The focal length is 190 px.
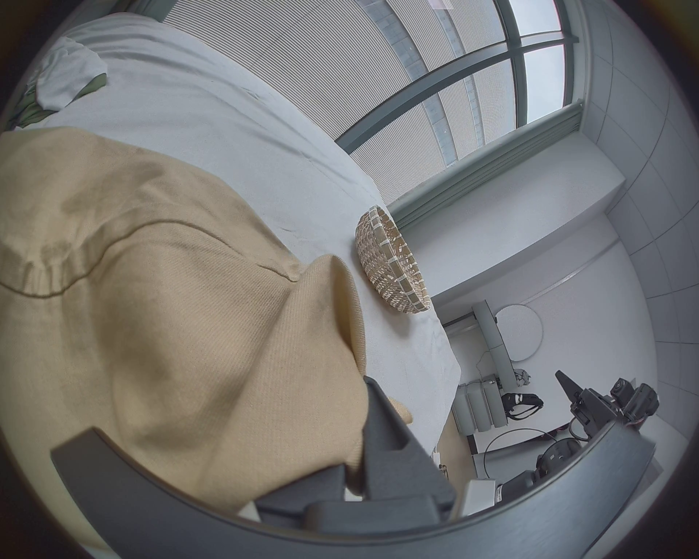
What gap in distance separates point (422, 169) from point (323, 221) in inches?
58.09

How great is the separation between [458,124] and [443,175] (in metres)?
0.44

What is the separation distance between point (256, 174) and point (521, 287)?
8.537ft

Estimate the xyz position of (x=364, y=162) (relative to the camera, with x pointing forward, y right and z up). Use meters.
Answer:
(1.249, 0.121, 0.858)

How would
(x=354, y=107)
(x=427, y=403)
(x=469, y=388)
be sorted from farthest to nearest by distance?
1. (x=469, y=388)
2. (x=354, y=107)
3. (x=427, y=403)

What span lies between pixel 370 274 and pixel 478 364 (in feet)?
7.77

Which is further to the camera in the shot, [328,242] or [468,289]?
[468,289]

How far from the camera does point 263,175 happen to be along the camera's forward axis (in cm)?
27.5

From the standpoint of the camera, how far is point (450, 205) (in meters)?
1.70

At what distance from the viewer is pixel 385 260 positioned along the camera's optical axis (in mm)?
335

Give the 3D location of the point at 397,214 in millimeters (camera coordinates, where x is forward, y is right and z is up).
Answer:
(1690, 456, 609)

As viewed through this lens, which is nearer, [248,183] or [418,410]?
[248,183]

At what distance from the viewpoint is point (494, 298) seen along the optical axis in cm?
185.4

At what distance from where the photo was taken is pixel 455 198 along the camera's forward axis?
1627 mm

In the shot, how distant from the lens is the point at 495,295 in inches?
72.96

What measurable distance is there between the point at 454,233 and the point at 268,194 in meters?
1.84

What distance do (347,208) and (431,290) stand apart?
146.2 cm

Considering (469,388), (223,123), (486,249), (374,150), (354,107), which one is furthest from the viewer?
(469,388)

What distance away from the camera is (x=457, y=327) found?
197.7 cm

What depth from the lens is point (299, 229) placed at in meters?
0.29

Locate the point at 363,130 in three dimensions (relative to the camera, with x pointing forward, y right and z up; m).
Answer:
(1.030, 0.096, 0.973)

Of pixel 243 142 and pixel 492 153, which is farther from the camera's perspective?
pixel 492 153

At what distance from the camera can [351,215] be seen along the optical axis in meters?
0.53
